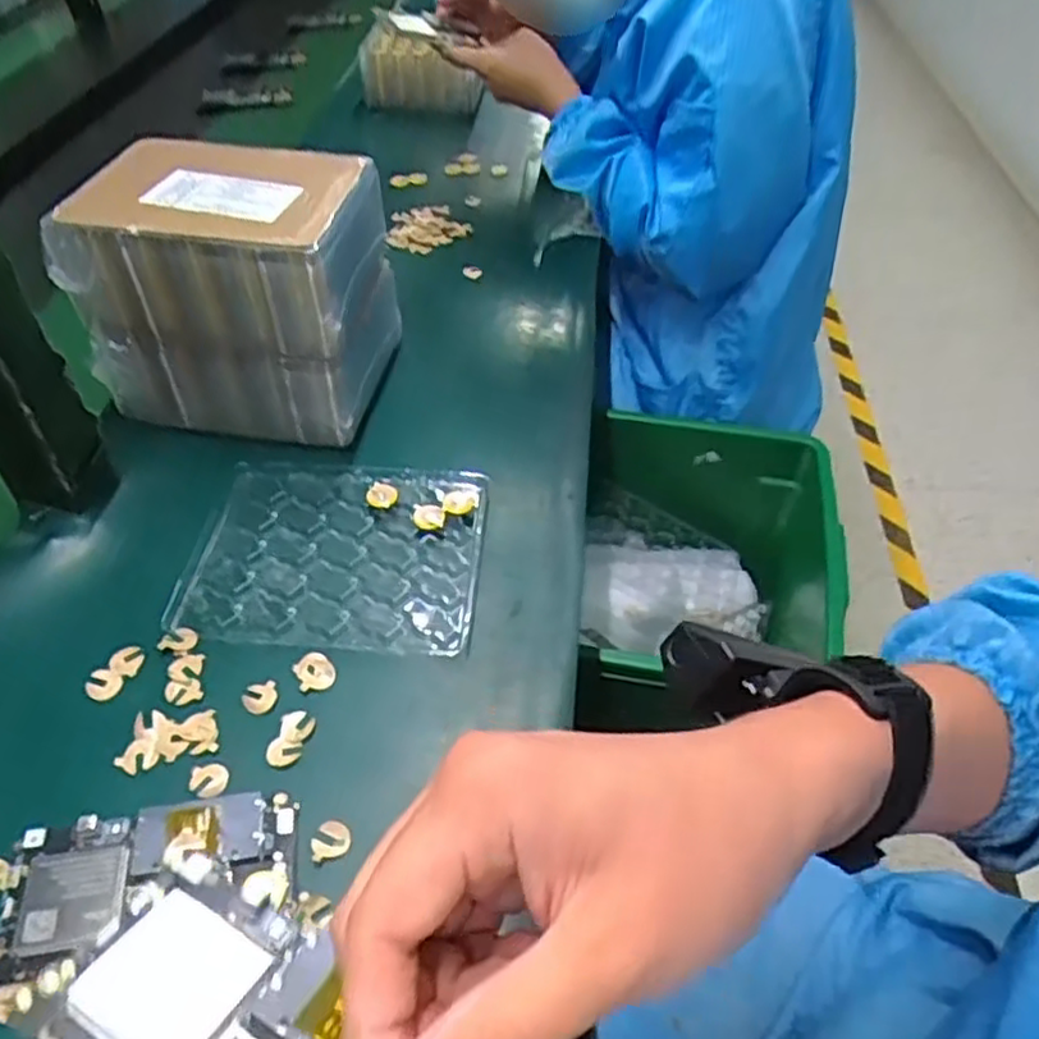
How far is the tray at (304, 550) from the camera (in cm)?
50.9
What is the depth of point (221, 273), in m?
0.51
